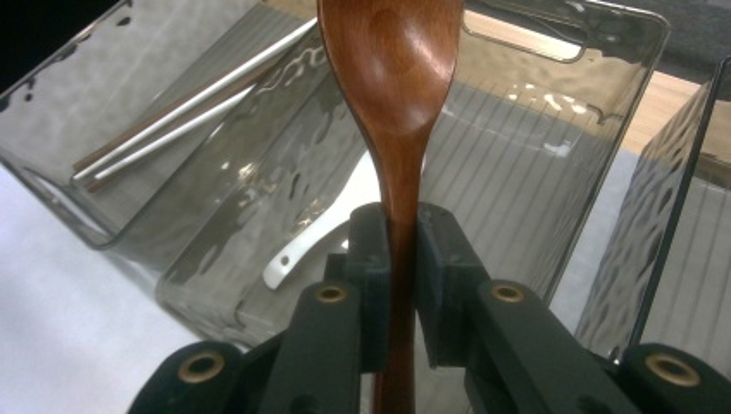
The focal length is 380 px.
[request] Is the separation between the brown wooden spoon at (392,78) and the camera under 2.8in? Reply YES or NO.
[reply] NO
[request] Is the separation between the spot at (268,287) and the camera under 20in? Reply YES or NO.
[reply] YES
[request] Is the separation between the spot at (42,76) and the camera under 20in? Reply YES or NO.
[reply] YES
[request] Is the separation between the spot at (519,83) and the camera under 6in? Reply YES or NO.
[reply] NO
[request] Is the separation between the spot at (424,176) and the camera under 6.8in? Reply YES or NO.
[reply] NO
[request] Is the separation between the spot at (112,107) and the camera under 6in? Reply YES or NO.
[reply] NO
